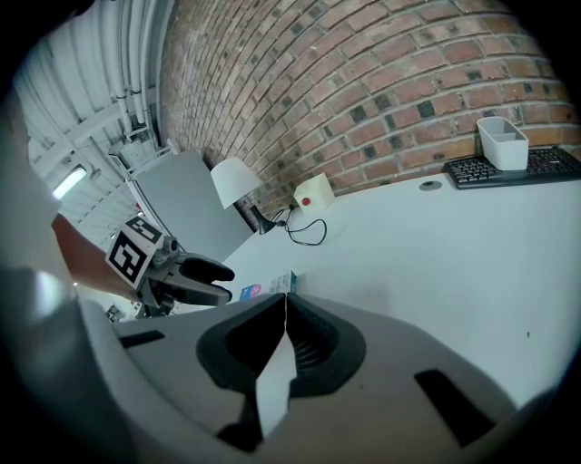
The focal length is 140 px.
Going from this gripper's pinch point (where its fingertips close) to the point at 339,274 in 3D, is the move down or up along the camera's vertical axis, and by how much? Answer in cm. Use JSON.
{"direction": "down", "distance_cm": 2.3}

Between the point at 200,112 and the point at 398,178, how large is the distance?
1166mm

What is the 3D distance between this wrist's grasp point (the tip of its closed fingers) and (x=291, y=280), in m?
0.15

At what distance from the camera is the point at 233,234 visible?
1.03 m

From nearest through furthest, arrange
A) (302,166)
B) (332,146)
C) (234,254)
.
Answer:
(332,146) → (302,166) → (234,254)

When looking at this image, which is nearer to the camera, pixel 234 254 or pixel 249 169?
pixel 249 169

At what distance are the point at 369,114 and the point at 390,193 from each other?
23.3 cm

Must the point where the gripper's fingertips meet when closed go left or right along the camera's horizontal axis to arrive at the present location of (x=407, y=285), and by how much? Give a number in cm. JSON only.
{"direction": "right", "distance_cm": 15.6}

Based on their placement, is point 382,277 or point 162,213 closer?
point 382,277

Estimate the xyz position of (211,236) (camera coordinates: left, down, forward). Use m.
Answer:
(0.558, 0.053, 0.916)

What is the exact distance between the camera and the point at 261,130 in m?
0.53

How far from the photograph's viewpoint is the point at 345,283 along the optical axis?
19.6cm

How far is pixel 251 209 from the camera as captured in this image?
0.63 meters

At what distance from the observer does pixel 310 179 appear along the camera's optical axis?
0.54 m

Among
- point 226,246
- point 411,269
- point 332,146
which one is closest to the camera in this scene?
point 411,269

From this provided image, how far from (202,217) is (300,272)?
0.90 m

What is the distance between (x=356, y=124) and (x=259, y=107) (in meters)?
0.40

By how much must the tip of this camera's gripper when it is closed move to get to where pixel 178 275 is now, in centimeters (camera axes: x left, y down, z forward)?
(14.4, 1.1, 4.8)

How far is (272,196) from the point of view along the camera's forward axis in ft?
2.58

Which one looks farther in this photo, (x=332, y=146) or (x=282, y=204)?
(x=282, y=204)

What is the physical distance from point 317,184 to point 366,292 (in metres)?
0.39

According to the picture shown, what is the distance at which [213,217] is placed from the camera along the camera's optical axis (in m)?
0.94

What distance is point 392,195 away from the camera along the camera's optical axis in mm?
309

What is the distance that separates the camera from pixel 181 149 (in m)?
1.20

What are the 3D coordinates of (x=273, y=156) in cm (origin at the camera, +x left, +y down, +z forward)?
(6.9, -33.6, 59.4)

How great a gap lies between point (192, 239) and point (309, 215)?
0.81 m

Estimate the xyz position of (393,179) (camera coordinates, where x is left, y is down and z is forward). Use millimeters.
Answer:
(-330, -155, 360)
